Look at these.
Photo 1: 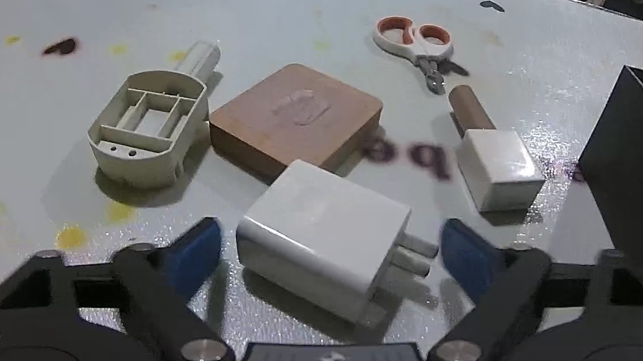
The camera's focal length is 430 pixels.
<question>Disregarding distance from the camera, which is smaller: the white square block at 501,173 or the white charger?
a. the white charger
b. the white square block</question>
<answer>b</answer>
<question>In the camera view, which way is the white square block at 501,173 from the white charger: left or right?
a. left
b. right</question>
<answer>b</answer>
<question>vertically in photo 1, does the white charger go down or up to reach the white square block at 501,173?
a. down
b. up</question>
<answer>b</answer>
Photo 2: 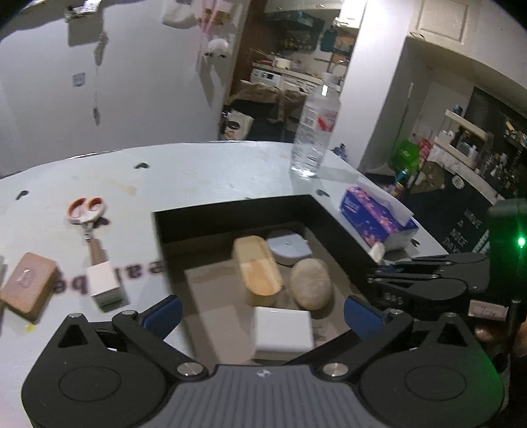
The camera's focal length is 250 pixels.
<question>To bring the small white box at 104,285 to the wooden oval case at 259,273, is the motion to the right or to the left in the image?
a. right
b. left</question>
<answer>a</answer>
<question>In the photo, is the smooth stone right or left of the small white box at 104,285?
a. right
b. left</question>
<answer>a</answer>
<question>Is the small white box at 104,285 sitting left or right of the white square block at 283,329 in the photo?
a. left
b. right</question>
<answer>a</answer>
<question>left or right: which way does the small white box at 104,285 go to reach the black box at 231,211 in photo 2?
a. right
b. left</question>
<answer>a</answer>
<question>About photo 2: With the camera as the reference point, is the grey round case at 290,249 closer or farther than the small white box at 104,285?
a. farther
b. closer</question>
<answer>a</answer>
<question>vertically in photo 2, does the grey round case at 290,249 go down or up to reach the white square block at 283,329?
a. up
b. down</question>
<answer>b</answer>
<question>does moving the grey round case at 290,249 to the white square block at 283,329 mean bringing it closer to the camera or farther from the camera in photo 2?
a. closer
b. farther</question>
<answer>a</answer>
